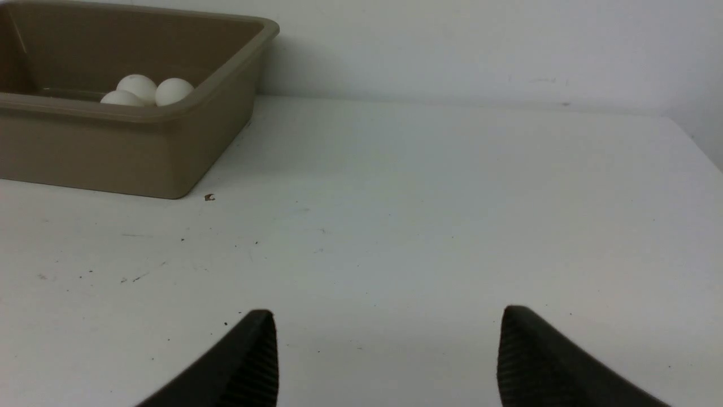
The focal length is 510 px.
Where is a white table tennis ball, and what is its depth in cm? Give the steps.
Location: (174, 88)
Edges: (155, 96), (190, 84)
Apparent span = √((190 - 155)² + (96 - 84)²) = 37 px
Real span ≈ 3.5 cm
Distance = focal length · real span / apparent span = 510 · 3.5 / 37 = 48.2 cm
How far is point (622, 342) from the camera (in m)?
0.31
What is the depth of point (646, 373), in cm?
29.3
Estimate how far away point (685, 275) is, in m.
0.36
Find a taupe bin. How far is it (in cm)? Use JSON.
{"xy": [79, 143], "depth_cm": 37.7}
